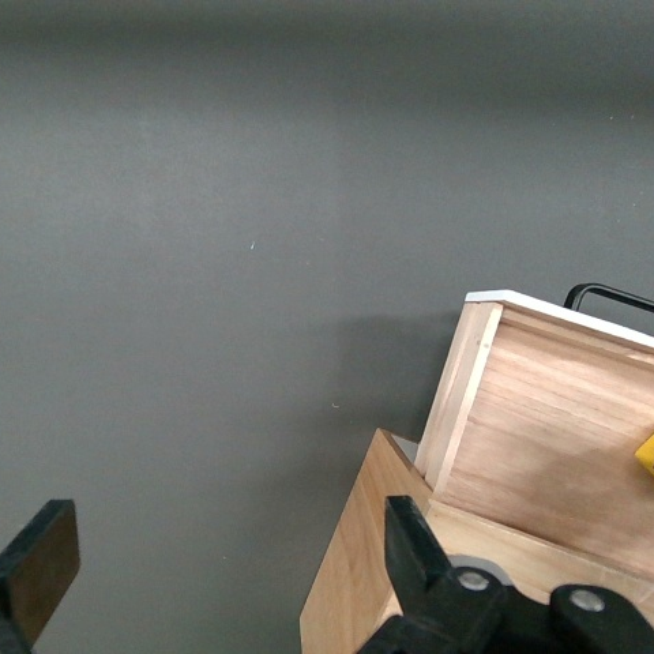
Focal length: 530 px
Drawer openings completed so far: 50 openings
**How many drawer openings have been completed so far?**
50 openings

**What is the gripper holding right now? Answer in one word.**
Nothing

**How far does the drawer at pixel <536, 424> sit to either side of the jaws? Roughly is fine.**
Best guess: 10 in right.

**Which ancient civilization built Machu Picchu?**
Machu Picchu was built by the Inca civilization.

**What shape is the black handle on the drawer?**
It is a long bar with a rounded bend at the end that can be seen.

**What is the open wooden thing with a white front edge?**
A drawer

